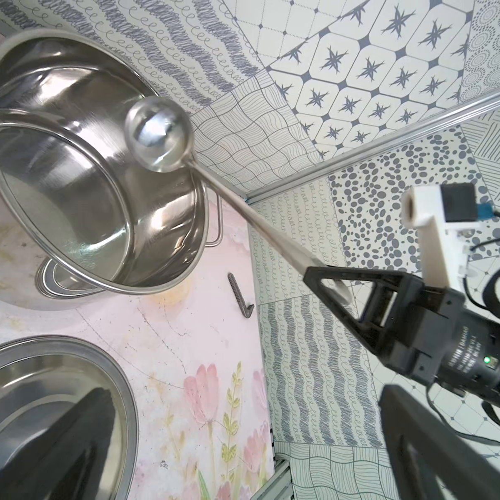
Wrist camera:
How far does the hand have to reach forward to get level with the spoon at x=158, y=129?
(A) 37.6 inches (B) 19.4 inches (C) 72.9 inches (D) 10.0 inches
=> D
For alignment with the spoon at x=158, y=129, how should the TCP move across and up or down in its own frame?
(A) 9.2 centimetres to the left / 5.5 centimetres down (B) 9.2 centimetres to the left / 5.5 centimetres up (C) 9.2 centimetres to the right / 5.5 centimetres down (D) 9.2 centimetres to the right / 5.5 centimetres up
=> B
